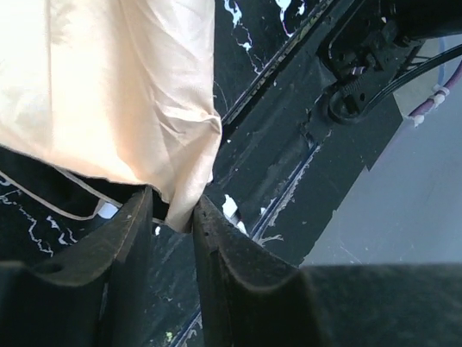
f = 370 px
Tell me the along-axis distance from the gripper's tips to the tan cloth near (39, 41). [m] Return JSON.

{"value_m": 0.058}

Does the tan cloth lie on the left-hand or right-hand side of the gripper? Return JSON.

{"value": "left"}

